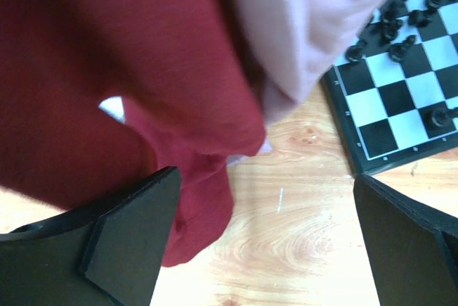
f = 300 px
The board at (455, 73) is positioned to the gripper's right.
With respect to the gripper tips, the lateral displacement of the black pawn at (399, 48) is 12.8cm to the right.
